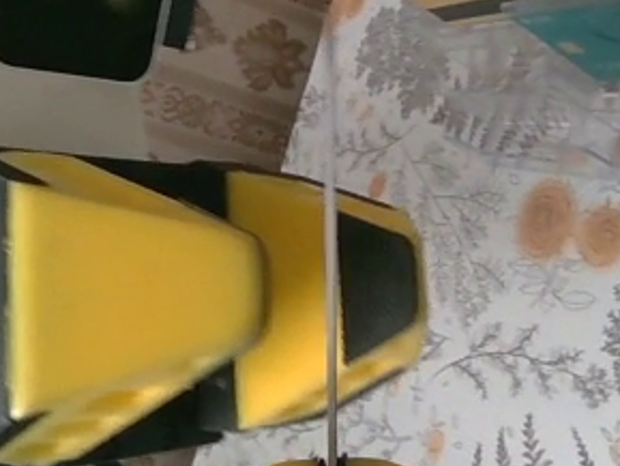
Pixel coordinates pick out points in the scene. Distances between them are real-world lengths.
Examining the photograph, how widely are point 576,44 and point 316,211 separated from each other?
0.209 metres

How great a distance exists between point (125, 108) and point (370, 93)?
427mm

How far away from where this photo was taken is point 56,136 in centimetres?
18.7

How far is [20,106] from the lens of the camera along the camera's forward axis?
0.182 metres

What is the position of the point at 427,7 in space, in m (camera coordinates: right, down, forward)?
(0.059, -0.114, 0.416)

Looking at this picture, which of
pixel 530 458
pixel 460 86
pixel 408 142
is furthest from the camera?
pixel 408 142

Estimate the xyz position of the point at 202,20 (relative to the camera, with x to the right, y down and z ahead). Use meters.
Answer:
(-0.096, -0.192, 0.746)

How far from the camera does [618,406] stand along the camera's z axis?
33.9cm

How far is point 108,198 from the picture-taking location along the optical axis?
0.128 metres

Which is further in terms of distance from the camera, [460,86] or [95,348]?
[460,86]

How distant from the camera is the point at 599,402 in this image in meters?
0.349

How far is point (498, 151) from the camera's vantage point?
450mm

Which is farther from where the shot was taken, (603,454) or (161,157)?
(161,157)

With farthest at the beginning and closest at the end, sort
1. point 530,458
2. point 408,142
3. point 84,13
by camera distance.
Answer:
point 408,142
point 530,458
point 84,13

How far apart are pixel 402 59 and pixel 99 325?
1.583ft

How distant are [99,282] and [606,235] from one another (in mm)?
294

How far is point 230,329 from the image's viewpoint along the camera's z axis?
0.120m

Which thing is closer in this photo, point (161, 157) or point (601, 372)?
point (601, 372)

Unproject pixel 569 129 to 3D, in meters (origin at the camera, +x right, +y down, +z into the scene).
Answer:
(0.126, -0.050, 0.402)

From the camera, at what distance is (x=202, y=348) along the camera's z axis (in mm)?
120

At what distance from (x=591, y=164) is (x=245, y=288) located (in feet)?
0.984

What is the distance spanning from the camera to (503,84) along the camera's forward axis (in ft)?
1.510

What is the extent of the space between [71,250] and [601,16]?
237 mm
